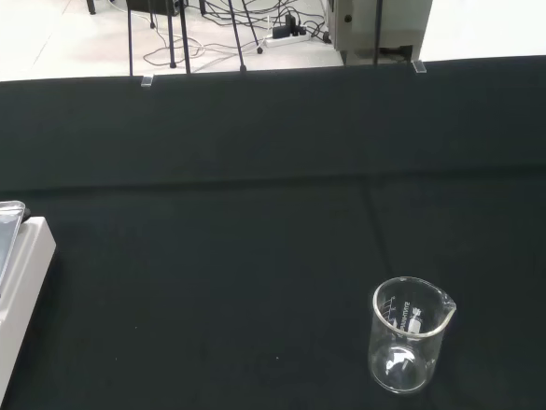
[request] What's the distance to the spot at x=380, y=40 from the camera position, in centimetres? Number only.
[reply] 241.0
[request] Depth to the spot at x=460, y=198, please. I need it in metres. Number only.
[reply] 0.769
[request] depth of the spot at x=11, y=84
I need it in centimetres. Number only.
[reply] 102.1
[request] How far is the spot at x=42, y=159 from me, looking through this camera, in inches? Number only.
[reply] 33.5
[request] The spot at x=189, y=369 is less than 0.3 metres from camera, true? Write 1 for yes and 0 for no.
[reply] 0
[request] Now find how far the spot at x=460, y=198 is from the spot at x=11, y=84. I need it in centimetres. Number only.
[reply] 78.5
